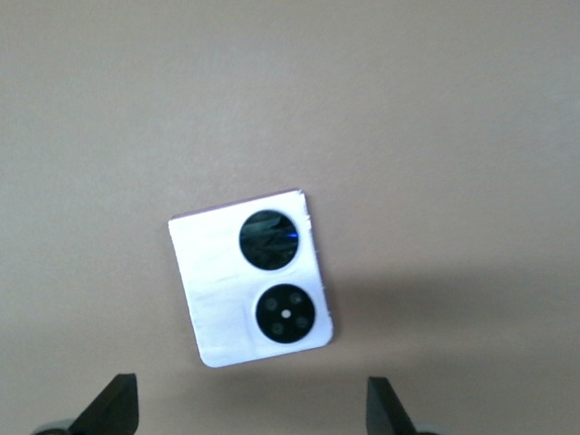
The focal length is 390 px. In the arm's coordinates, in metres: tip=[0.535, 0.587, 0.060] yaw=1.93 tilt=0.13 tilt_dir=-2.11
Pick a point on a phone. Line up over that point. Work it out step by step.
Phone: pixel (251, 291)
Where the gripper would land: (267, 354)
Gap right in the picture ≈ -0.008 m
Gap up in the picture ≈ 0.034 m
Picture right, in the arm's axes = (cos(yaw), sin(yaw)) = (cos(1.93), sin(1.93)) = (-0.352, 0.936)
Picture up, in the arm's axes = (-sin(yaw), cos(yaw)) = (-0.936, -0.352)
Move = gap right × picture right + gap up × picture up = -0.008 × (-0.352, 0.936) + 0.034 × (-0.936, -0.352) = (-0.029, -0.019) m
New position = tip + move = (0.535, 0.587) + (-0.029, -0.019) = (0.506, 0.568) m
Distance to move = √((-0.029)² + (-0.019)²) = 0.035 m
Lined up already (within 0.02 m)? 0.035 ≥ 0.02, so no
